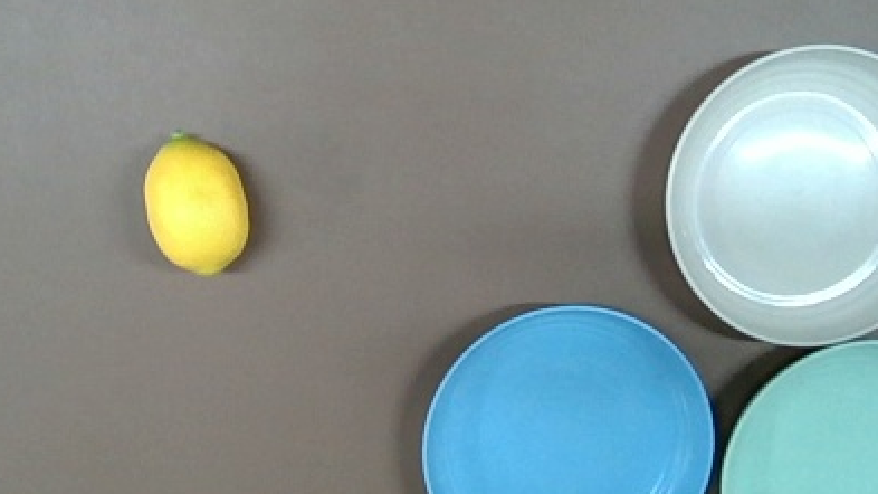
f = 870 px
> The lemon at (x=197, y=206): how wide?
Roughly 2.5 inches.
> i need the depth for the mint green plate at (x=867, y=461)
Roughly 23.5 inches.
